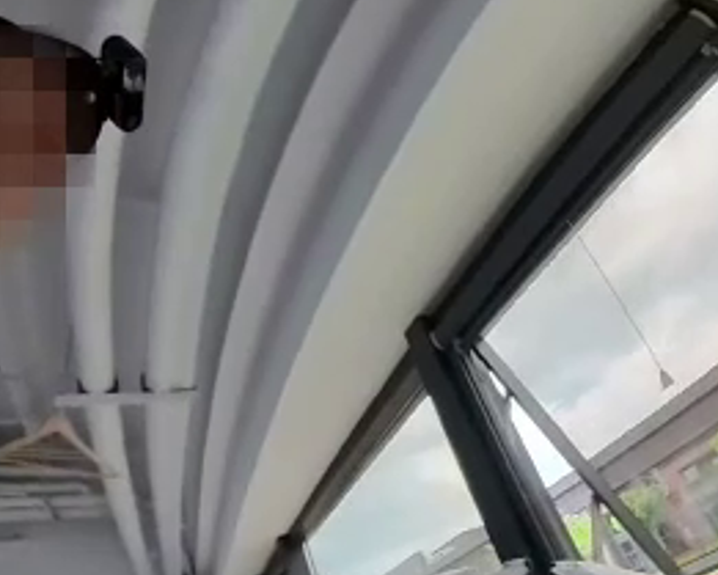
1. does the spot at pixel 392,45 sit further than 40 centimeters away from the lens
yes
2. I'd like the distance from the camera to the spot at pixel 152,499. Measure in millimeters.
approximately 1797 millimeters
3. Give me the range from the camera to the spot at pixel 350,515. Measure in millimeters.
approximately 1555 millimeters
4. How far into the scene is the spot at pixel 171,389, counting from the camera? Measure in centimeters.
approximately 132.1 centimeters
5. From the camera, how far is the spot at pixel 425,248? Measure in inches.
approximately 34.3 inches
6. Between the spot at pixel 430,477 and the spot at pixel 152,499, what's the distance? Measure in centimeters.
approximately 139.0 centimeters
